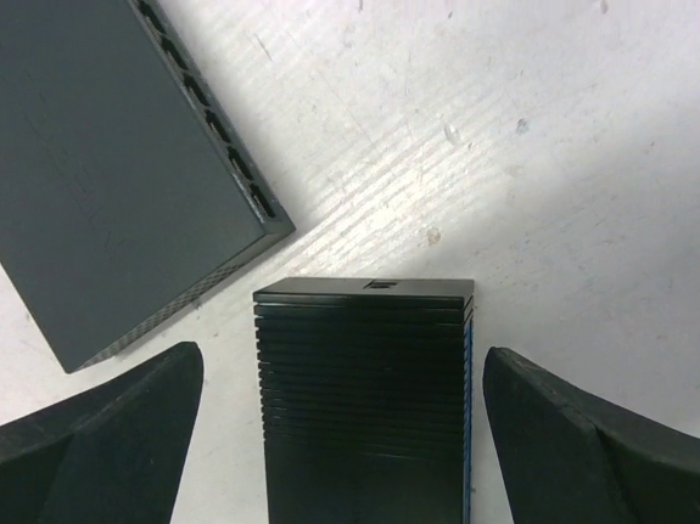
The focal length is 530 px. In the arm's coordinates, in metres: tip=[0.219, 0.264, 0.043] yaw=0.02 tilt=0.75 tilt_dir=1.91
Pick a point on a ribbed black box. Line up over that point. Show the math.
Ribbed black box: pixel (362, 339)
Spot straight below the gripper: (352, 346)
Offset right in the image ~ 0.002 m
Offset up in the image ~ 0.002 m
Image right, in the arm's axes = (cos(yaw), sin(yaw)) = (cos(0.02), sin(0.02)) = (1.000, 0.020)
Image up, in the arm's axes = (-sin(yaw), cos(yaw)) = (-0.020, 1.000)
Move = offset right * image right + offset up * image up = 0.002 * (1.000, 0.020) + 0.002 * (-0.020, 1.000) = (0.002, 0.002) m
New position = tip + move = (0.219, 0.264) + (0.002, 0.002) = (0.221, 0.266) m
Length of the move = sqrt(0.002**2 + 0.002**2) = 0.003 m
Lined up before the move (within 0.02 m)? 0.003 < 0.02, so yes
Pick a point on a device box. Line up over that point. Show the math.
Device box: pixel (89, 148)
Spot straight below the gripper: (352, 346)
Offset right in the image ~ -0.093 m
Offset up in the image ~ 0.060 m
Image right, in the arm's axes = (cos(yaw), sin(yaw)) = (cos(0.02), sin(0.02)) = (1.000, 0.020)
Image up, in the arm's axes = (-sin(yaw), cos(yaw)) = (-0.020, 1.000)
Move = offset right * image right + offset up * image up = -0.093 * (1.000, 0.020) + 0.060 * (-0.020, 1.000) = (-0.094, 0.058) m
New position = tip + move = (0.219, 0.264) + (-0.094, 0.058) = (0.125, 0.322) m
Length of the move = sqrt((-0.094)**2 + 0.058**2) = 0.110 m
Lined up before the move (within 0.02 m)? 0.110 >= 0.02, so no
